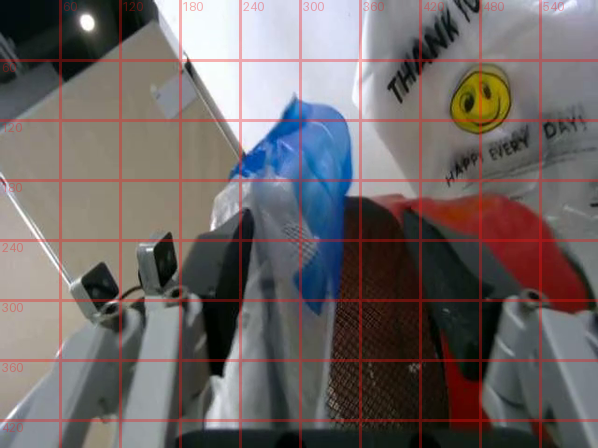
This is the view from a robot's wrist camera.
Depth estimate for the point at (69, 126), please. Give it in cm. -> The point at (69, 126) sits about 203 cm away.
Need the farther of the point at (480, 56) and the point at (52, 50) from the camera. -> That would be the point at (52, 50).
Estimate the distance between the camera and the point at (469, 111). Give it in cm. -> It's 41 cm away.
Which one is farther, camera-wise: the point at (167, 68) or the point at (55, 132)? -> The point at (167, 68) is further.
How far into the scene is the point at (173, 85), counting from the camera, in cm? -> Its depth is about 230 cm.
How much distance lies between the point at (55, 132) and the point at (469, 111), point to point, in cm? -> Around 245 cm.
